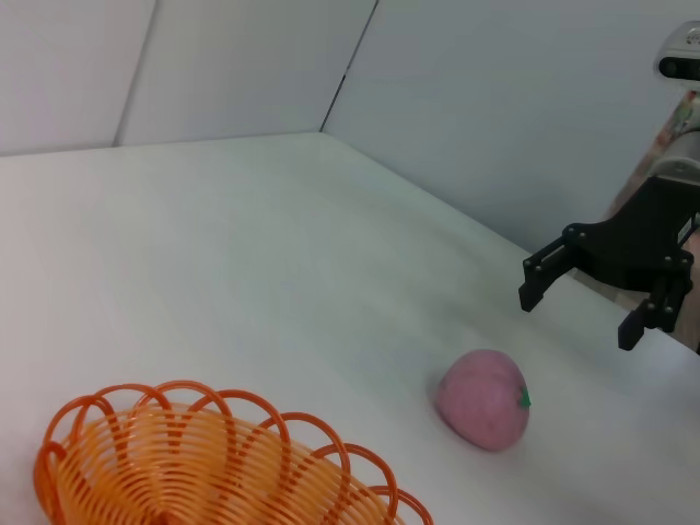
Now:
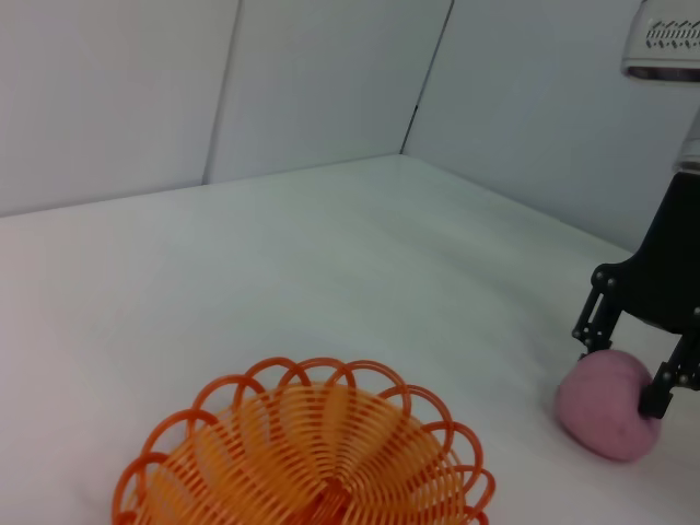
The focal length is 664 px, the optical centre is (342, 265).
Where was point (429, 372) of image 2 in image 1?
[324, 358]
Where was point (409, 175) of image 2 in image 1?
[326, 155]
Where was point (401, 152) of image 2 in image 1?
[321, 130]
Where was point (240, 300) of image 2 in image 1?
[142, 273]
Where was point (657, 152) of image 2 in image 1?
[558, 160]
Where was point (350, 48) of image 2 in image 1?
[278, 23]
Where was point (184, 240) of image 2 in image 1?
[88, 205]
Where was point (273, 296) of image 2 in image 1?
[178, 272]
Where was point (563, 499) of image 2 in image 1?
[434, 485]
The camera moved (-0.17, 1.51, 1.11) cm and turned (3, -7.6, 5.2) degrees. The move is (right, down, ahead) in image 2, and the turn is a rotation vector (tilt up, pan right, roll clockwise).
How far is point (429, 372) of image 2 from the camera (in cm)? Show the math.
Match in image 1: (324, 358)
Lens distortion: small
Corrected for the turn = (324, 358) rotated by (-3, 7.6, -5.2) degrees = (423, 392)
Shift in y = 392 - 372 = 20 px
Pixels from centre = 392 - 265 = 127 px
Depth = (focal length * move down - pixels from centre * move ahead) / shift = (664 * 1.51 - 127 * 1.11) / 20 = (1002.64 - 140.97) / 20 = 861.67 / 20 = 43.1 cm
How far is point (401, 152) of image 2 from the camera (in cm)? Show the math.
Match in image 1: (321, 130)
Lens distortion: small
Corrected for the turn = (321, 130) rotated by (-3, 7.6, -5.2) degrees = (398, 164)
Shift in y = 164 - 152 = 12 px
Pixels from centre = 164 - 265 = -101 px
Depth = (focal length * move down - pixels from centre * move ahead) / shift = (664 * 1.51 - (-101) * 1.11) / 12 = (1002.64 - (-112.11)) / 12 = 1114.75 / 12 = 92.9 cm
